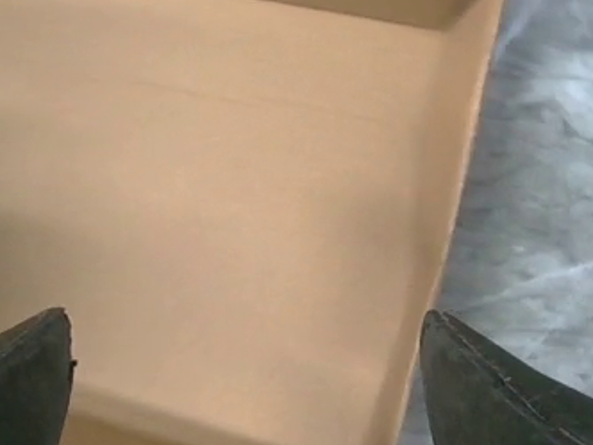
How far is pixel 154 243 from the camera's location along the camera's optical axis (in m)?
0.282

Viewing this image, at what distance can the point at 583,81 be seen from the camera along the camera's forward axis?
261 mm

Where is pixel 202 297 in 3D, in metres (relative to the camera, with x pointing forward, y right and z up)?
(0.278, -0.037, -0.030)

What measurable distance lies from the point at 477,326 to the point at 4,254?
0.639 ft

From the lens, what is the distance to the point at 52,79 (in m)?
0.294

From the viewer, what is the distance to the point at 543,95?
263 millimetres

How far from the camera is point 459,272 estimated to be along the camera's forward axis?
264mm

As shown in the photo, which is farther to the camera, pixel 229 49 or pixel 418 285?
pixel 229 49

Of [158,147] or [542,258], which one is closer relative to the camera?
[542,258]

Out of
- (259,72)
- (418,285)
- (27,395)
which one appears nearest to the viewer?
(27,395)

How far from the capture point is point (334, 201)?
27.2cm

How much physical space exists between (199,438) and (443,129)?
0.494 ft

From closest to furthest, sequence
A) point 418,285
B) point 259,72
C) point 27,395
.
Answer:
1. point 27,395
2. point 418,285
3. point 259,72

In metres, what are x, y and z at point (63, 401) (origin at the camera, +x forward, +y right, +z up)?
(0.139, -0.047, -0.036)

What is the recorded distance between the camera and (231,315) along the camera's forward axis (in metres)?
0.276

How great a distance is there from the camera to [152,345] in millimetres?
280

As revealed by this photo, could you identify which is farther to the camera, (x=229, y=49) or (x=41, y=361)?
(x=229, y=49)

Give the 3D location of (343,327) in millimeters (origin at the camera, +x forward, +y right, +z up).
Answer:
(269, 18, -40)

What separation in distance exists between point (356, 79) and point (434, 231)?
0.072 meters

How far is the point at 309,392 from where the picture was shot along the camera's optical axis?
0.882 feet

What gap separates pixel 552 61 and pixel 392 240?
0.088 m

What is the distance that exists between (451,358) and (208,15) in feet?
0.668

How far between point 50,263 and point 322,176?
0.389 feet
